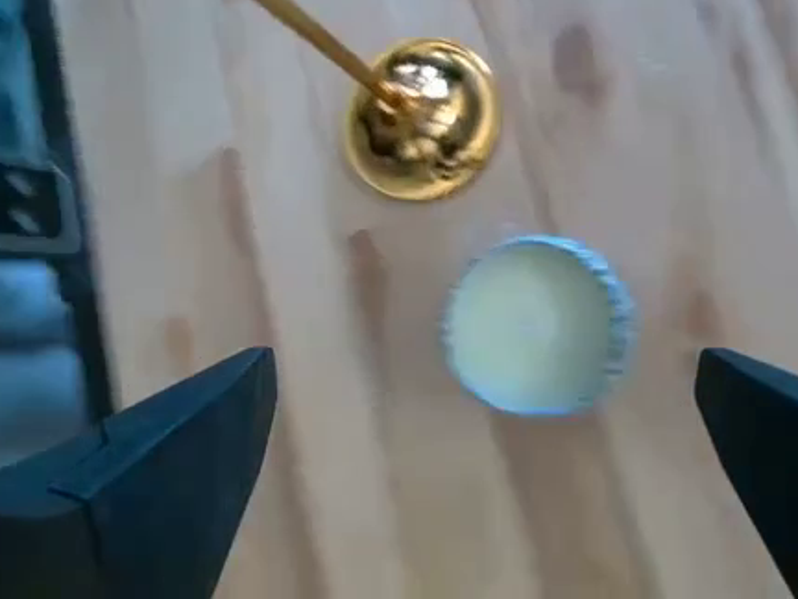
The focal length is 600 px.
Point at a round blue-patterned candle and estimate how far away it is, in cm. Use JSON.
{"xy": [538, 320], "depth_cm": 20.2}
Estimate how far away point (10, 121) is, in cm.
30.0
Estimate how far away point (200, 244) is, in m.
0.284
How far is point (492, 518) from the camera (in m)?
0.233
